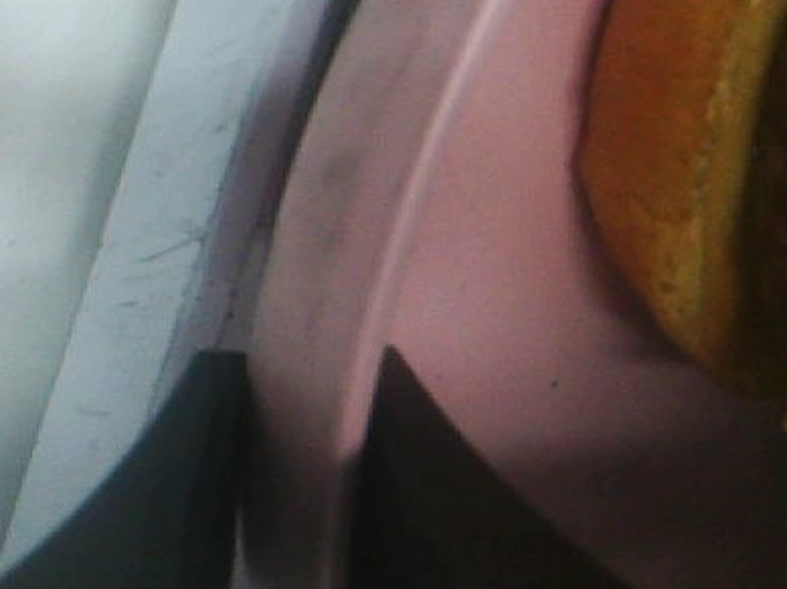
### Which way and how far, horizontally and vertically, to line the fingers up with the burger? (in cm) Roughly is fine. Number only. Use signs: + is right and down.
[6, -3]

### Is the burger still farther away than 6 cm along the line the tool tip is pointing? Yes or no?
No

